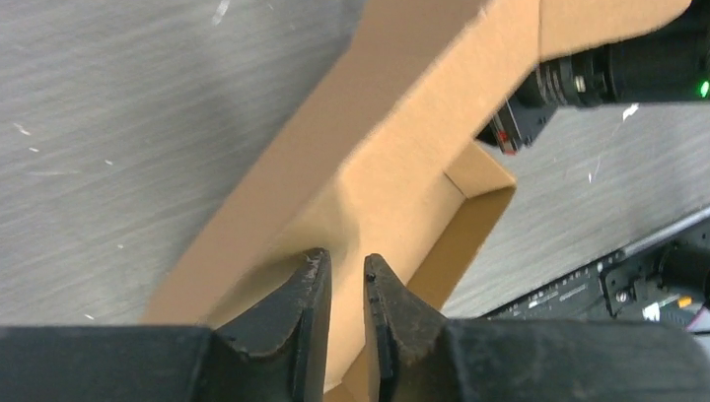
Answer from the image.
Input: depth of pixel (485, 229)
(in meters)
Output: 0.398 m
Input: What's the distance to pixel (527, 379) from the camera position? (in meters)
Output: 0.031 m
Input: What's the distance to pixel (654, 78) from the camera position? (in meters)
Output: 0.204 m
